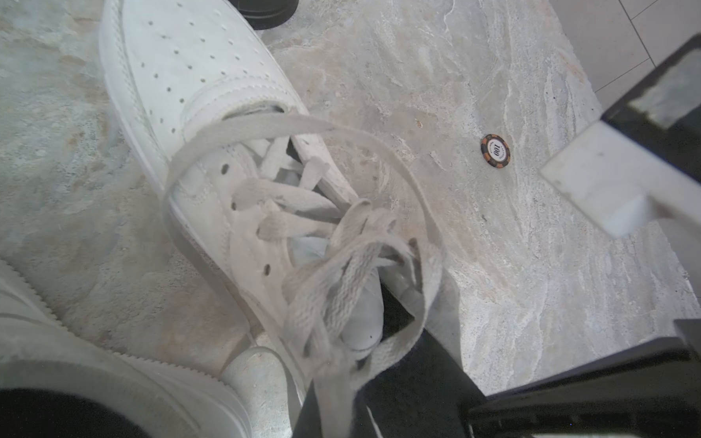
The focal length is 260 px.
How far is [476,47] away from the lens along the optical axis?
0.362 metres

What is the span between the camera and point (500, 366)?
250 mm

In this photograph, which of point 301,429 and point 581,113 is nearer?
point 301,429

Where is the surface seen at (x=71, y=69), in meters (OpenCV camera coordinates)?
(-0.203, -0.102, 0.184)

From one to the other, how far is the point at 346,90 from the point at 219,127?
0.189m

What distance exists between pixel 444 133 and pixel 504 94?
0.400ft

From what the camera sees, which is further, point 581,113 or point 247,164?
point 581,113

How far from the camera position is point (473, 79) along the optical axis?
34.4 cm

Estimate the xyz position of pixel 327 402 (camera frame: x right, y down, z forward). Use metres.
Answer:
(-0.006, 0.046, 0.069)

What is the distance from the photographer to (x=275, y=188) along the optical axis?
0.346ft

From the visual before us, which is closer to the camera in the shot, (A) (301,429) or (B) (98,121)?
(A) (301,429)

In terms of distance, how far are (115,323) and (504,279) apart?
1.085 feet

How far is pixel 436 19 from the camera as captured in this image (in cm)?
34.8

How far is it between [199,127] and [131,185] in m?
0.111

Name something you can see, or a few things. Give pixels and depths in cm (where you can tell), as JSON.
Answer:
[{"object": "poker chip", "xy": [496, 150], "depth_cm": 32.4}, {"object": "bunched laces", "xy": [335, 272]}]

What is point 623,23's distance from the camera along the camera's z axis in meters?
0.438

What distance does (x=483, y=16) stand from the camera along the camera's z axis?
0.385 metres

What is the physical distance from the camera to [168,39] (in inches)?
4.72
